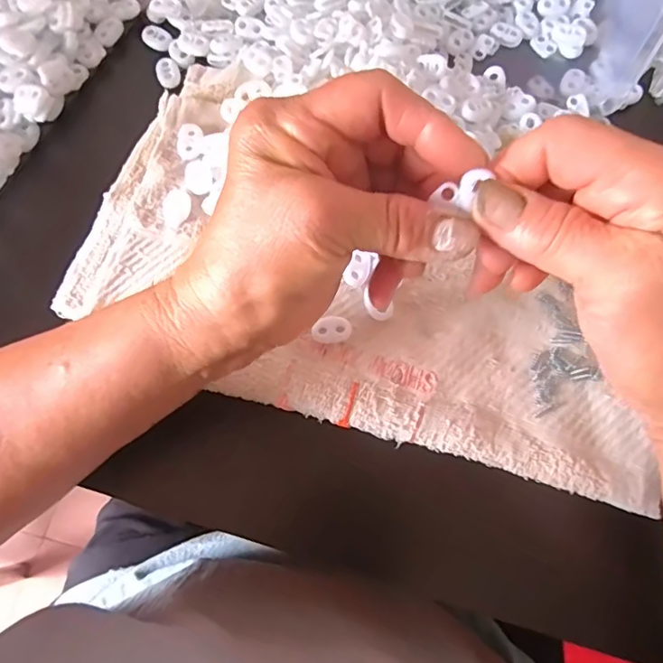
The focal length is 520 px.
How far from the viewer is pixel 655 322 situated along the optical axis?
0.162 meters

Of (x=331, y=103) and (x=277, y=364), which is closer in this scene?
(x=331, y=103)

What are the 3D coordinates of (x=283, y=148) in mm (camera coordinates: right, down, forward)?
(-17, -66, 187)

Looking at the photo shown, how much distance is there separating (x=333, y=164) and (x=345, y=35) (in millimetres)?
186

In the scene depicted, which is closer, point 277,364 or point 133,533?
point 277,364

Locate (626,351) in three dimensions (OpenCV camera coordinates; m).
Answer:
(0.098, 0.007, 0.172)

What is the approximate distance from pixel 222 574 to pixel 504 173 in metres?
0.293

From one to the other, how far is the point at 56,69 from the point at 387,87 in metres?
0.260

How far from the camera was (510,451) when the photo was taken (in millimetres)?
273

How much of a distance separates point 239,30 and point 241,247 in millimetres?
245

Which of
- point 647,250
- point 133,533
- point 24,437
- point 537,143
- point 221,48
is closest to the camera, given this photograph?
point 647,250

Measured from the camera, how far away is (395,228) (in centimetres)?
19.0

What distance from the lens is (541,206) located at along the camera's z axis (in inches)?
7.34

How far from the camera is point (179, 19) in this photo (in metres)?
0.361

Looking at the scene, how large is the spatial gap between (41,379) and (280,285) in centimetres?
11.1

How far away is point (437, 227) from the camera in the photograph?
0.194m

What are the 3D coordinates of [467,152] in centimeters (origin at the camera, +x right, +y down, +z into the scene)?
(5.1, -6.7, 19.4)

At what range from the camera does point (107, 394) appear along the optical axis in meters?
0.210

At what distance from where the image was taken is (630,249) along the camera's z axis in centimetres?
16.3

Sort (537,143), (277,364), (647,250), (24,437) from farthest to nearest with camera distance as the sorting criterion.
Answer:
(277,364)
(24,437)
(537,143)
(647,250)

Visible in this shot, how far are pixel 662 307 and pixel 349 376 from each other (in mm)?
158

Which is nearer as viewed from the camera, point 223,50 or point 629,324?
point 629,324

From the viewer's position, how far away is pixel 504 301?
0.304m
